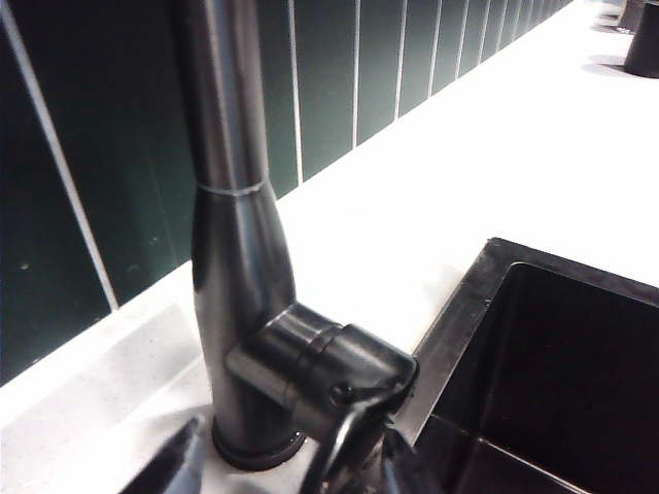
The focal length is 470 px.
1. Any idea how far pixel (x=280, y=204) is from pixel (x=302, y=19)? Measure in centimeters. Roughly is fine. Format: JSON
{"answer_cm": 12}
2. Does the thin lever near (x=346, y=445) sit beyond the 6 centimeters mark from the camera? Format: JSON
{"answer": true}
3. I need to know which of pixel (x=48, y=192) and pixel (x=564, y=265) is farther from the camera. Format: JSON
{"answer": "pixel (x=564, y=265)"}
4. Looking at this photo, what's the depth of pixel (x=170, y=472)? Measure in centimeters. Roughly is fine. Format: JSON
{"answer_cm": 8}
